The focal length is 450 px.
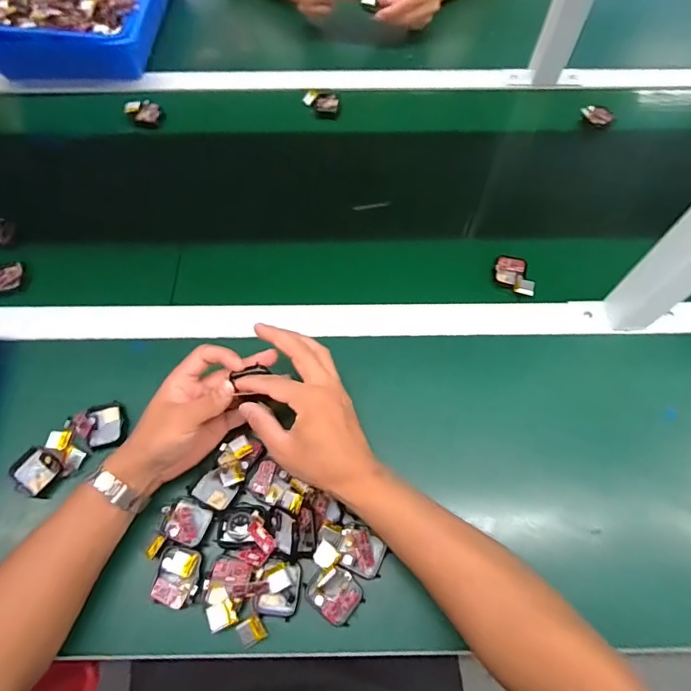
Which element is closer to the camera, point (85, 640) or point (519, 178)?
point (85, 640)

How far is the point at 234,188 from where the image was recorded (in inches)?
45.27

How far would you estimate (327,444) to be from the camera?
0.36 metres

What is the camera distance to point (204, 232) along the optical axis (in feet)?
3.80

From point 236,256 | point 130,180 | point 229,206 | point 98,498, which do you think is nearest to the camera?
point 98,498

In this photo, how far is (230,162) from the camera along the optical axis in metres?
1.12

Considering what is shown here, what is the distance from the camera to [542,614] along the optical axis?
318mm

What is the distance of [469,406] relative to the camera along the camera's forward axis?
24.43 inches

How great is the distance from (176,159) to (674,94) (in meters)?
0.94

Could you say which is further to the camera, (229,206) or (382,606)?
(229,206)

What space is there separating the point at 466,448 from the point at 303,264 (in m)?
0.33

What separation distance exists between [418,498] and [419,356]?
322 millimetres

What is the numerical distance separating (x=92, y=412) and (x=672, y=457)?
24.67 inches

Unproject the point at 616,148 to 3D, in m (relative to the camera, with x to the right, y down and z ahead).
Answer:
(0.401, -0.291, 0.664)

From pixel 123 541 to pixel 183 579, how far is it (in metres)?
0.07

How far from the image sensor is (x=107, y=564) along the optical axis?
0.39 metres

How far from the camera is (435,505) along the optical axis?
0.35 metres

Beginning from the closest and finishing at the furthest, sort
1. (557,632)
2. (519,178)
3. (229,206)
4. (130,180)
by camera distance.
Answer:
(557,632)
(519,178)
(130,180)
(229,206)

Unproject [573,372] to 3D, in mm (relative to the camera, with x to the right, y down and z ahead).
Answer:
(306, 36, 602)

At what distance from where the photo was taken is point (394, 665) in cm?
53.2

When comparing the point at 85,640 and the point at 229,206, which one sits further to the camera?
the point at 229,206

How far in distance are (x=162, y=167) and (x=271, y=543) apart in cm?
92.1

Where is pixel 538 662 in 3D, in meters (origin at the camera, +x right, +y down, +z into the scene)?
(0.133, 0.218, 0.308)
